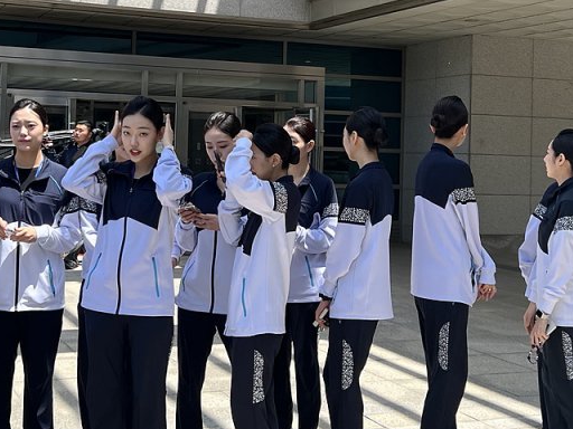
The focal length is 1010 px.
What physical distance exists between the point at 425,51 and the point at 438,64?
19.8 inches

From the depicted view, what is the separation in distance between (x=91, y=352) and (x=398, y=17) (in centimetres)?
1111

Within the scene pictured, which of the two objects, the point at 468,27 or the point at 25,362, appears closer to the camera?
the point at 25,362

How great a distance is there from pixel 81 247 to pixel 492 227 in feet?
41.9

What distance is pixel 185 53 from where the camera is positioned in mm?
16706

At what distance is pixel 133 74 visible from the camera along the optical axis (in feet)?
51.2

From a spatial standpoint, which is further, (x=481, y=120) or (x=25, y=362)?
(x=481, y=120)

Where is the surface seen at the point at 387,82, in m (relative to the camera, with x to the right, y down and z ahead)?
(1.85, -2.42, 18.32)

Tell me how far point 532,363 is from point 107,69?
896 centimetres

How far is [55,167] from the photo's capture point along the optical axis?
16.3 feet

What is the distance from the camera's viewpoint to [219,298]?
5.09 m

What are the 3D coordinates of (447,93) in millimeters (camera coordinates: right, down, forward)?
(2762, -2099, 17355)

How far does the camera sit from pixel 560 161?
5.17 metres

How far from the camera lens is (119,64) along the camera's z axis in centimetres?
1545

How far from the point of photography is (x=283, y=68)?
16.6 m

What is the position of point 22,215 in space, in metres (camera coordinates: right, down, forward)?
(-1.27, 0.00, 4.84)

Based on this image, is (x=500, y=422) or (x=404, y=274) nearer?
(x=500, y=422)

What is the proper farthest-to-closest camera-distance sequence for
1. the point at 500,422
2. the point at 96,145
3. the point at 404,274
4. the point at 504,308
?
the point at 404,274
the point at 504,308
the point at 500,422
the point at 96,145

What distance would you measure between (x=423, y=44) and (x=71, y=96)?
6.45 metres

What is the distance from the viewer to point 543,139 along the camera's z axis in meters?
17.3

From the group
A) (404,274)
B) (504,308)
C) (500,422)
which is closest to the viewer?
(500,422)

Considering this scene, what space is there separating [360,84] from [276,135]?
1380cm

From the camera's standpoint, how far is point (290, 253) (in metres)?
4.76
